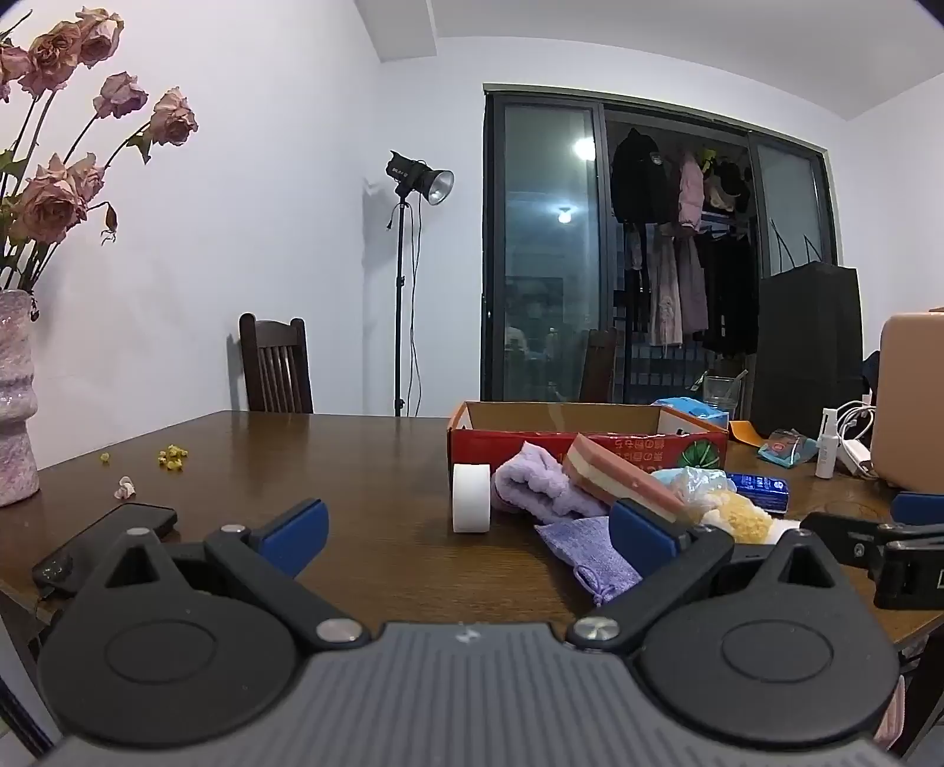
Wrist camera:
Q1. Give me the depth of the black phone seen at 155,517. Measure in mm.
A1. 308 millimeters

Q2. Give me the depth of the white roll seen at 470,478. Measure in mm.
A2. 350 millimeters

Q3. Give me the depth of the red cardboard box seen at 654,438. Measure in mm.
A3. 450 millimeters

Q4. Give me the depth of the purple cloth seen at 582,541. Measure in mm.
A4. 297 millimeters

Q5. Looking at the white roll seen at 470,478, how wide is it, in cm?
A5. 3.1 centimeters

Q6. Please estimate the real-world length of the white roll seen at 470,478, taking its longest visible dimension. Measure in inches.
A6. 2.2 inches

